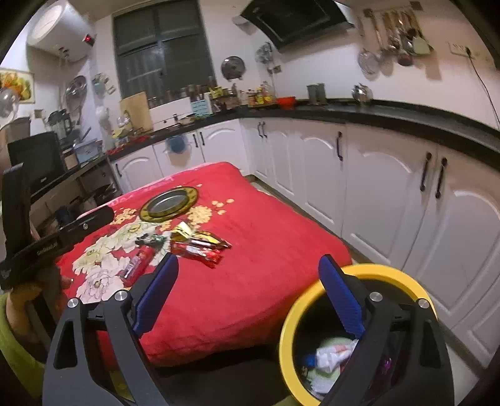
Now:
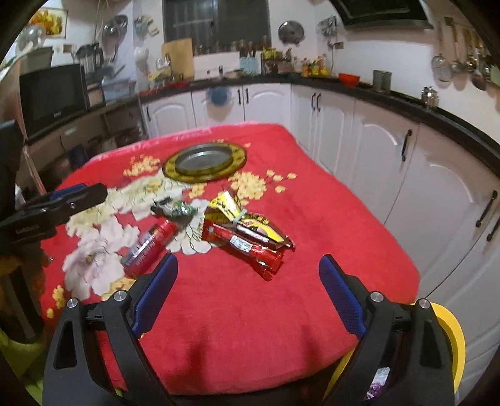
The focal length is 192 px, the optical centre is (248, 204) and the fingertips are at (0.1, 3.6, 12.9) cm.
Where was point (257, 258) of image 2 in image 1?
[205, 257]
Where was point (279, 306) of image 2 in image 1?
[221, 282]
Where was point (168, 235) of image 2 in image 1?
[149, 256]
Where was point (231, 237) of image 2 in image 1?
[187, 247]
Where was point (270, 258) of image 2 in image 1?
[213, 255]
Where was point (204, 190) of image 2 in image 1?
[170, 225]
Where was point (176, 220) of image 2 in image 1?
[153, 246]
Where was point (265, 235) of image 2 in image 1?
[208, 242]
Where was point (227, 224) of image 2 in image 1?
[185, 241]
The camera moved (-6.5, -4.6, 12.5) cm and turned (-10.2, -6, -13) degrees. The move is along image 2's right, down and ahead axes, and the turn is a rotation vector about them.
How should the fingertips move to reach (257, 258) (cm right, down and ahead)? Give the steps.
Same point in image 1: (205, 257)
Lens distortion: small
Without the rotation = (205, 257) rotated by (10.2, 6, 13) degrees = (220, 213)
Disparity in y = 213 - 258 = -45 px
Pixels from centre = 213 - 204 = 9 px
Depth = (focal length * move down - pixels from centre * move ahead) / disparity = (192 * (-4.6) - 9 * 12.5) / (-45) = (-883.2 - 112.5) / (-45) = -995.7 / (-45) = 22.1 cm
Right of the camera: about 1.0 cm
Down from the camera: about 6.4 cm
From the fingertips = (right, down, depth) - fingertips = (1.0, 6.4, 22.1) - (0.1, 3.6, 12.9) = (0.9, 2.8, 9.2) cm
Would the fingertips close on that exact spot? no
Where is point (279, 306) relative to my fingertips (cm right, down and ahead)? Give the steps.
Same point in image 1: (221, 282)
Lens distortion: too large to triangulate
Depth: about 17.8 cm
Right of the camera: about 3.2 cm
Down from the camera: about 10.6 cm
From the fingertips = (right, down, depth) - fingertips = (3.2, 10.6, 17.8) - (0.1, 3.6, 12.9) = (3.1, 7.0, 4.9) cm
Would the fingertips close on that exact spot? no
